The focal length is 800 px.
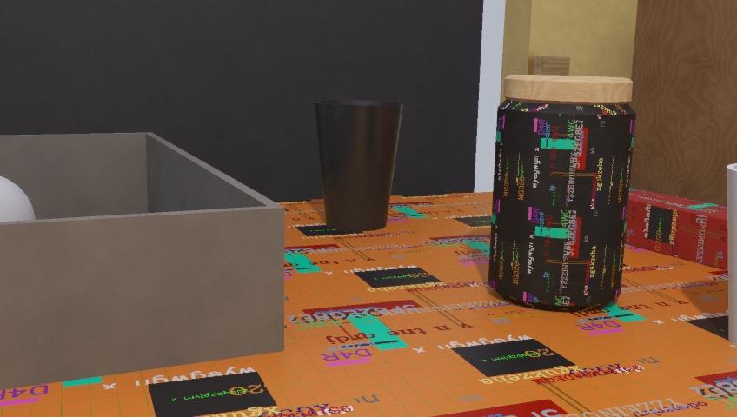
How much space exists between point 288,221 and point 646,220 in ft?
1.005

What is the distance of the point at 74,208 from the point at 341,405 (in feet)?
1.475

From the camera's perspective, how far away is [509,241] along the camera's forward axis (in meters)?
0.486

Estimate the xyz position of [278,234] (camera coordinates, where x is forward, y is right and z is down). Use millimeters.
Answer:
(396, -45, 13)

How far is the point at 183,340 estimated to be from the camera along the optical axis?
38.5cm

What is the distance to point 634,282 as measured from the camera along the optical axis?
21.64 inches

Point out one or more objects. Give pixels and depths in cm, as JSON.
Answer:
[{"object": "cup", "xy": [357, 161], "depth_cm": 66.9}, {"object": "jar", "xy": [561, 191], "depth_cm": 46.3}]

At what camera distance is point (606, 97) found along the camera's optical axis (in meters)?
0.457

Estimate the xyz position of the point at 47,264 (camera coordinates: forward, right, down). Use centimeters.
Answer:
(35.3, -14.2, 2.5)

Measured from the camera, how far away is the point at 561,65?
2.112 meters

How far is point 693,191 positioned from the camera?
0.871 meters

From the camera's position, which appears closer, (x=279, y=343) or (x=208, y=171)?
(x=279, y=343)

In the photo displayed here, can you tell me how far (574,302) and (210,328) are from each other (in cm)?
21.8

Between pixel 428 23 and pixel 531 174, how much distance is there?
0.737m

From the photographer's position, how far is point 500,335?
439 millimetres

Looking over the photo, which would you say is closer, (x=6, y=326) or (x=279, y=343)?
(x=6, y=326)

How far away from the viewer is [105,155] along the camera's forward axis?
0.713 m

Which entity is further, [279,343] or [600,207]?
[600,207]
